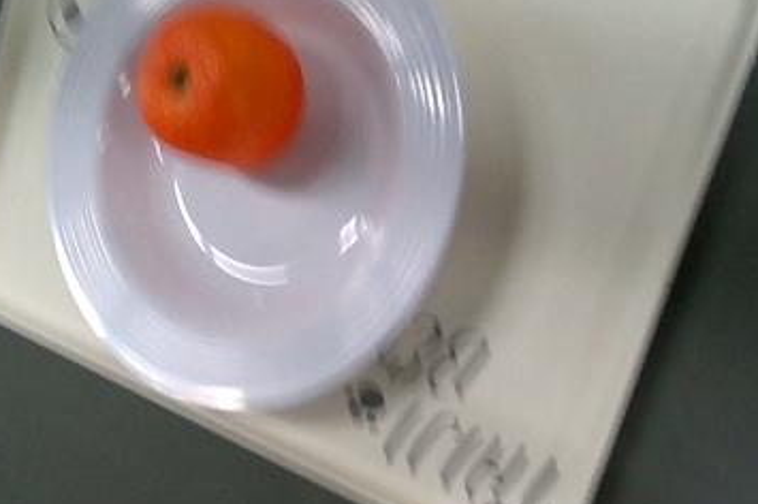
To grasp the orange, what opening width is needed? ~73 millimetres
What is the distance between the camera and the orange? ~338 millimetres
